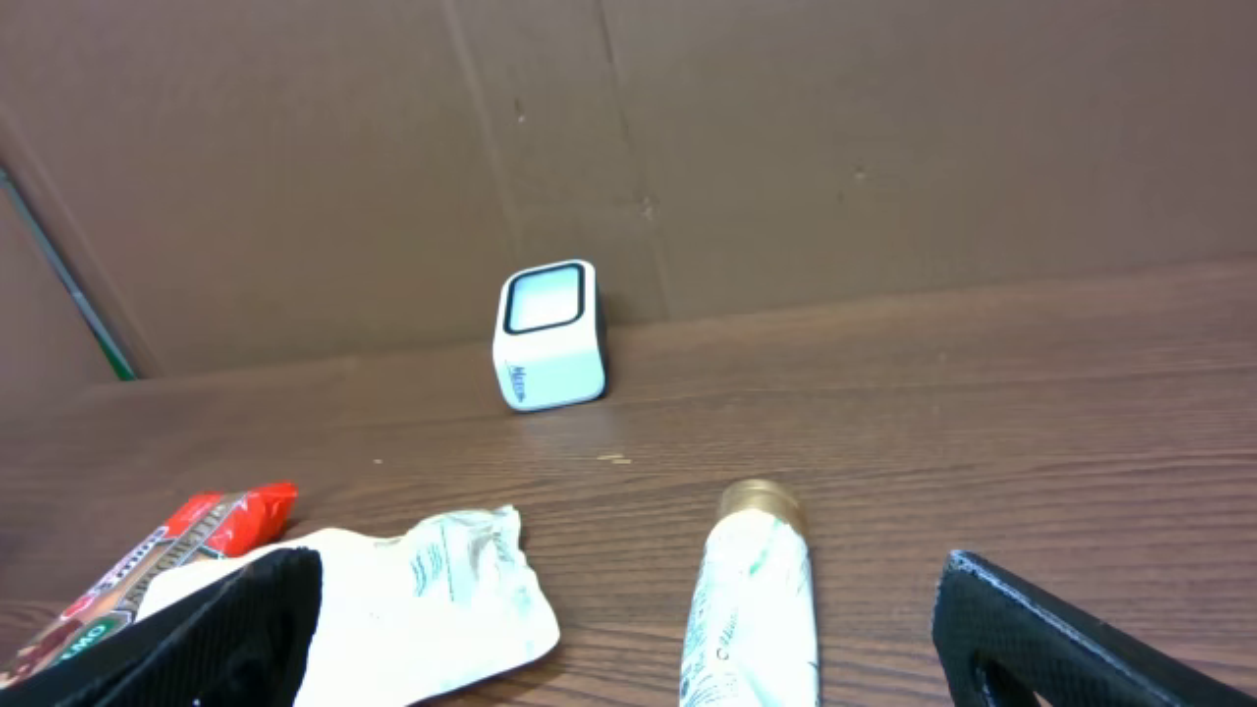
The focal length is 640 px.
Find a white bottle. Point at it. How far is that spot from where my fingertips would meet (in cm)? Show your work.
Where the fingertips would meet: at (621, 585), depth ≈ 9.5 cm
White bottle: at (749, 658), depth ≈ 24.0 cm
Ahead = object depth − fingertip depth = 24.0 − 9.5 = 14.5 cm
Right of the fingertips ≈ 4.8 cm
Down from the fingertips ≈ 8.2 cm
Distance = √(ahead² + right² + down²) = √(14.5² + 4.8² + 8.2²) = 17.3 cm
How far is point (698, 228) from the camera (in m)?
0.613
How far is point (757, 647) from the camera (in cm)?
24.5
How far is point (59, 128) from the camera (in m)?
0.781
